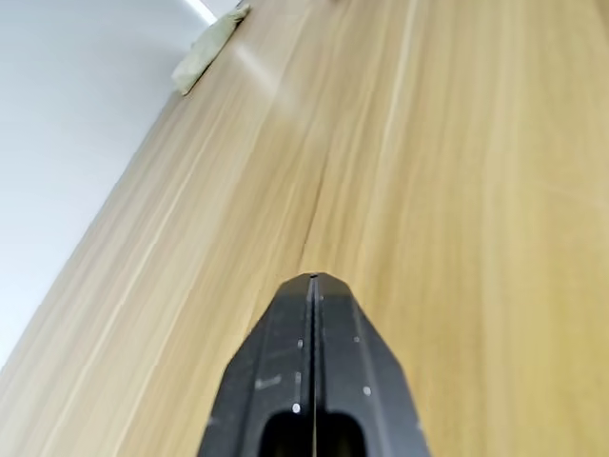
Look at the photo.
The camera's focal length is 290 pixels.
**Work out which of the surface at x=198, y=68 and the surface at x=4, y=366 is closer to the camera.**
the surface at x=4, y=366

**i need the depth for the surface at x=316, y=238
Say it as you would aloud.**
seven inches

**the camera and the surface at x=68, y=266 more than 40 inches apart?**
no

**How far back from the lens is the surface at x=301, y=303? Say it as you would aloud.**
three inches

**Depth reading at the surface at x=21, y=330? Say it as you would aloud.**
twenty-one inches

**Depth to the surface at x=327, y=319, please. Say it as you would aloud.**
three inches

